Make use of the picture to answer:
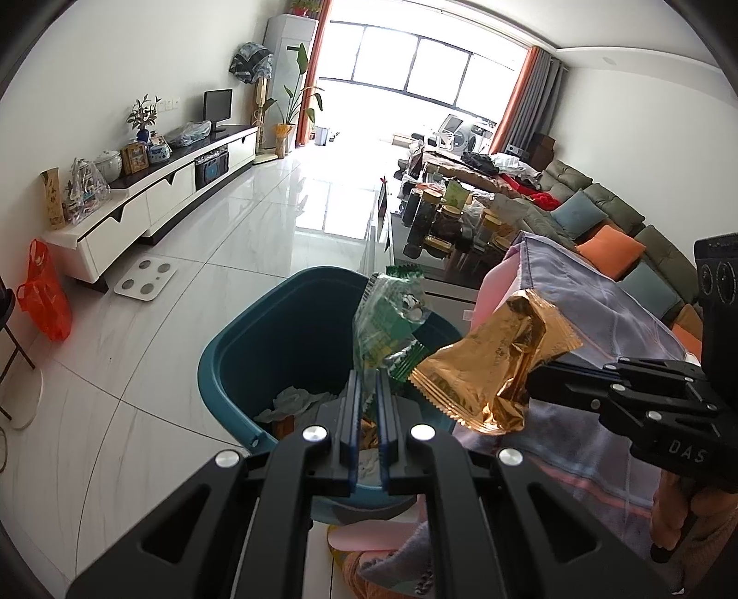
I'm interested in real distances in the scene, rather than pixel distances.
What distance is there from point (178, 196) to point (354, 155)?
2395 millimetres

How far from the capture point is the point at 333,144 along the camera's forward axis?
341.9 cm

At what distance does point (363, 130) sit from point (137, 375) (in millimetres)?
4450

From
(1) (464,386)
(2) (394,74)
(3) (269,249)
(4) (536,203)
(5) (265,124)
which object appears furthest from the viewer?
(2) (394,74)

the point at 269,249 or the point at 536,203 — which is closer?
the point at 269,249

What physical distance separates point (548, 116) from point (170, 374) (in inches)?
169.73

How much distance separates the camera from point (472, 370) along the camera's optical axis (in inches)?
6.33

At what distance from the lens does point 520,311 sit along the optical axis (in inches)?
6.22

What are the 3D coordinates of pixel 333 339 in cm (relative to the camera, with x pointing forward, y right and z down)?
(31.5, -4.1, 3.7)

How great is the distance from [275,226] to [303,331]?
1.489 m

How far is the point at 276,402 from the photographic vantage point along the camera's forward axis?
0.315 meters

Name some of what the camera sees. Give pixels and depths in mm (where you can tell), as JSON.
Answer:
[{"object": "sofa", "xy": [613, 221]}, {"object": "gold wrapper", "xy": [493, 363], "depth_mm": 154}, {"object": "white TV cabinet", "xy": [152, 202], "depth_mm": 1088}, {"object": "orange plastic bag", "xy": [44, 295]}, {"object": "bathroom scale", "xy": [145, 276], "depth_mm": 1036}, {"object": "teal trash bin", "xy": [240, 349], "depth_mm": 224}]

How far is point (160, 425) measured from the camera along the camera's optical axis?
635 mm

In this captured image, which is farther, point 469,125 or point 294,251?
point 469,125

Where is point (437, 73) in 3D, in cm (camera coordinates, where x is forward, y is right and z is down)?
(328.8, 108.1, -373.0)

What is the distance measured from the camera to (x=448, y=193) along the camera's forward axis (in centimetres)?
110.9

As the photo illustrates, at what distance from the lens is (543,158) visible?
2548 millimetres

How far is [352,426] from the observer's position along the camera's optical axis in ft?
0.289
